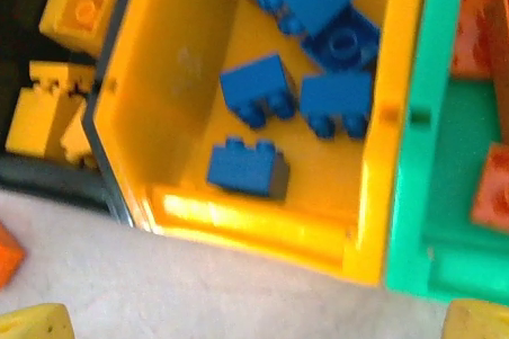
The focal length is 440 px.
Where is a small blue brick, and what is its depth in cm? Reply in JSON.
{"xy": [256, 170], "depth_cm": 20.1}
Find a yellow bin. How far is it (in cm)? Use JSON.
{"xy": [190, 27], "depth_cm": 21.8}
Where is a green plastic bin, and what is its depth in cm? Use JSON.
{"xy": [443, 257], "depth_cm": 15.5}
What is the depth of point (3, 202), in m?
0.304
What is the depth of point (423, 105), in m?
0.138
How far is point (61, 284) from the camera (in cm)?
27.1
